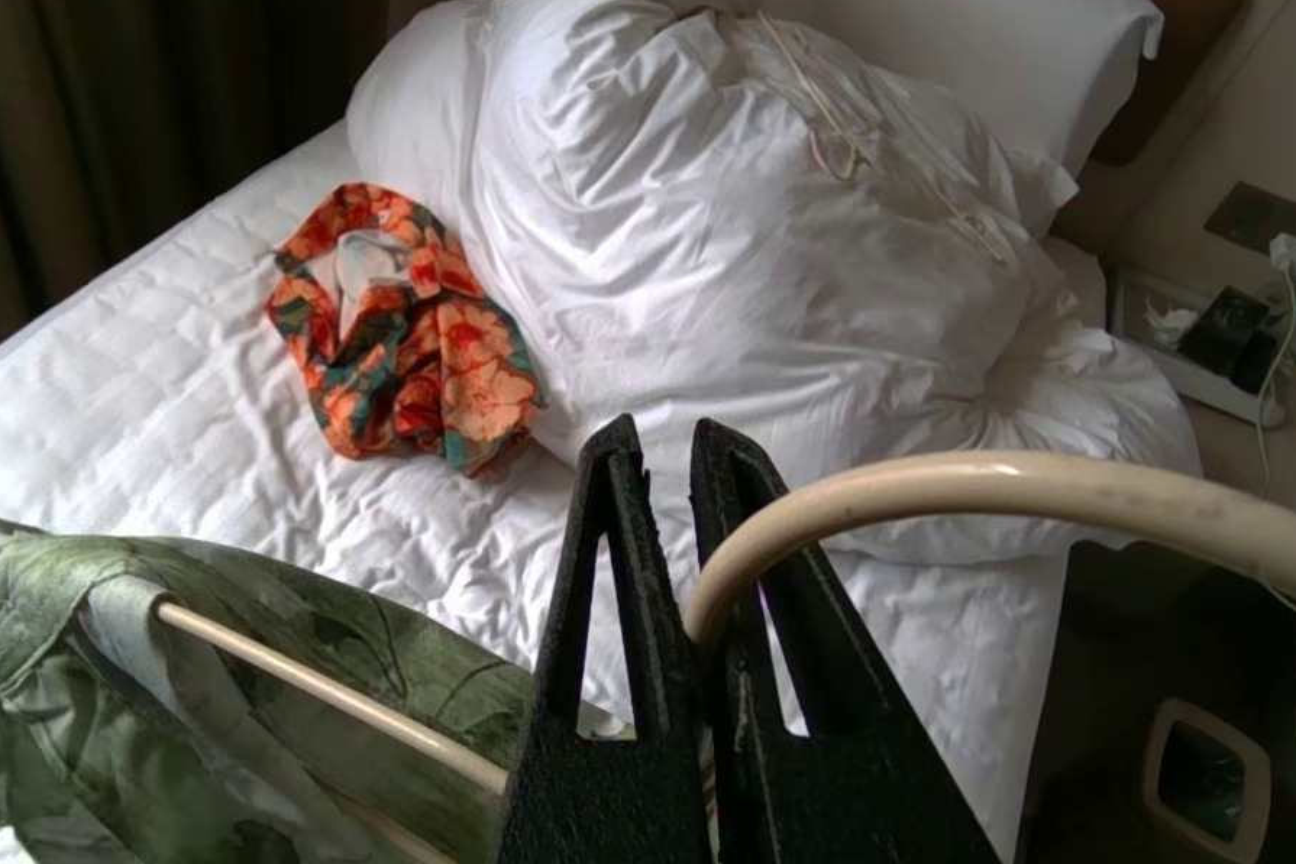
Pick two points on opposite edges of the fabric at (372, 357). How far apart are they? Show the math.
Actual size ≈ 22.9 cm
Edge pixels: (310, 400), (478, 285)
Size in the image = √((478 − 310)² + (400 − 285)²) = 204 px
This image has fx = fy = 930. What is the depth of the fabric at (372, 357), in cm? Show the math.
Distance from the camera = focal length × actual size / size in the image = 930 × 22.9 / 204 = 104.4 cm
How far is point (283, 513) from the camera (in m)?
0.960
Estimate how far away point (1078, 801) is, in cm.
141.0
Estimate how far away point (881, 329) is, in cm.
96.5
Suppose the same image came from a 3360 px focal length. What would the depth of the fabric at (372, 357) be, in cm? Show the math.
Distance from the camera = focal length × actual size / size in the image = 3360 × 22.9 / 204 = 377.2 cm
